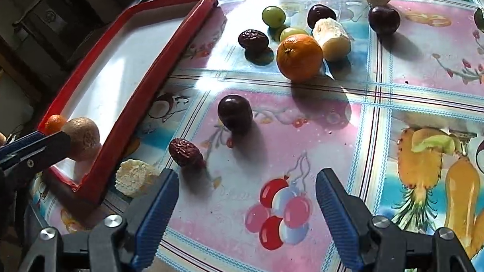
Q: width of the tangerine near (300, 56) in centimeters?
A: 3.6 centimetres.
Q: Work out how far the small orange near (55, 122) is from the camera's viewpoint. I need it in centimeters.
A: 25.3 centimetres.
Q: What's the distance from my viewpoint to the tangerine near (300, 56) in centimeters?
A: 17.0 centimetres.
